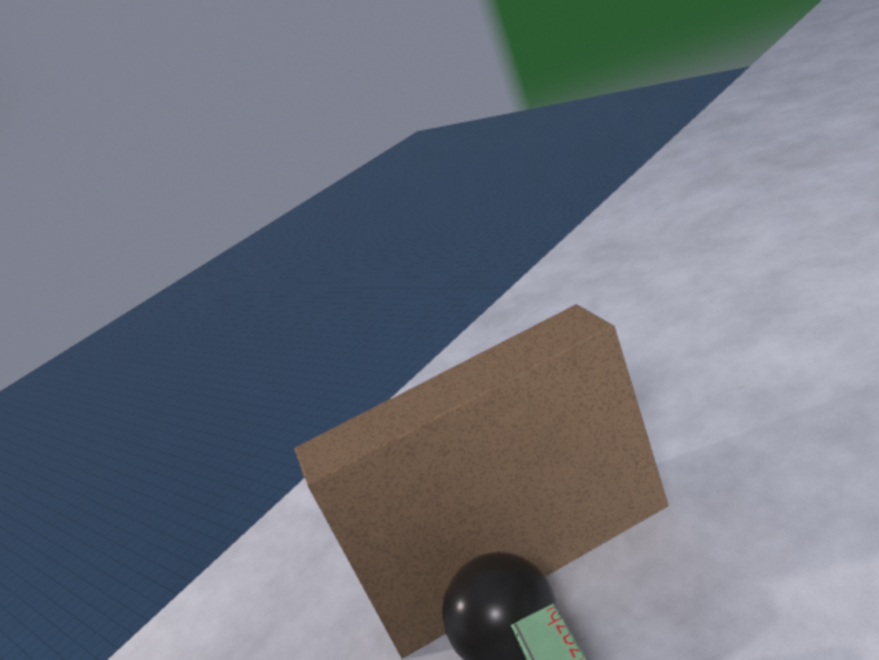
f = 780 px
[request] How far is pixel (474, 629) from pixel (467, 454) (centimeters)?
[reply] 8
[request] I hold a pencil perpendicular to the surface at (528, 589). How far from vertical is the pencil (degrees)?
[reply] 50
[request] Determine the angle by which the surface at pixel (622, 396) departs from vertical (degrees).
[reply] 0
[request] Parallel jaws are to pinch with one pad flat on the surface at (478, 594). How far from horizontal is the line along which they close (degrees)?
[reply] 65
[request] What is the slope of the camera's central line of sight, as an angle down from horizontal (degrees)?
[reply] 24
